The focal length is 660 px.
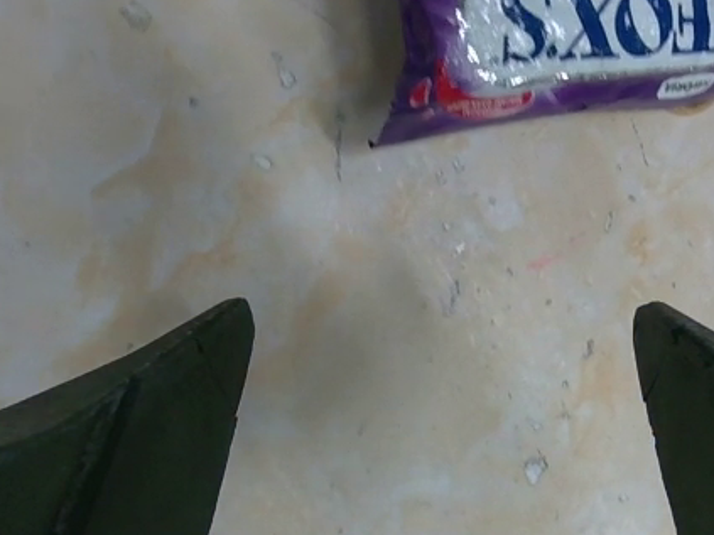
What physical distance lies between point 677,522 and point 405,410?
0.091 m

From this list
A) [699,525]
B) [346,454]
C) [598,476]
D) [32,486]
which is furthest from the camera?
[598,476]

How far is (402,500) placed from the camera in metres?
0.198

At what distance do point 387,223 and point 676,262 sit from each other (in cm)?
10.9

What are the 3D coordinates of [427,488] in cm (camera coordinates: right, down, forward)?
(2.2, 6.7, 20.1)

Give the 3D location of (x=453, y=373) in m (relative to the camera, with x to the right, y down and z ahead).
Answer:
(0.030, 0.032, 0.201)

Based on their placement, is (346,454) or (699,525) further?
(346,454)

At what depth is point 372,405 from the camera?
0.194 metres

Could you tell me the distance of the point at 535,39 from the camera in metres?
0.161

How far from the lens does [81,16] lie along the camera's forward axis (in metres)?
0.166

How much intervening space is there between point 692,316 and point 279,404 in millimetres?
148

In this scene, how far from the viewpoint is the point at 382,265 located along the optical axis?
0.192 meters

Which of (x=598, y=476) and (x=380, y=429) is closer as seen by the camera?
(x=380, y=429)

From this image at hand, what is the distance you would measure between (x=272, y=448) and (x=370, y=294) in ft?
0.163

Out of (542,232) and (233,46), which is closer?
(233,46)

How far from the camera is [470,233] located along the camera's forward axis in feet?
0.653

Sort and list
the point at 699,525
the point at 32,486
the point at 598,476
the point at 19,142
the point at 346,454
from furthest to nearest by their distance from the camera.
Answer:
the point at 598,476 → the point at 346,454 → the point at 19,142 → the point at 699,525 → the point at 32,486

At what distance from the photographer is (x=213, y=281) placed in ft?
0.588

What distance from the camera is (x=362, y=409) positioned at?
0.193m

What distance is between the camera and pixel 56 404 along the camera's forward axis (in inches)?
3.80

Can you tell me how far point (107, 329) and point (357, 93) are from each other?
0.296 ft

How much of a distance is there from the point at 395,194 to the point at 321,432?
0.071 meters

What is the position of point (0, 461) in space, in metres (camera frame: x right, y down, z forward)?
(-0.036, 0.020, 0.073)
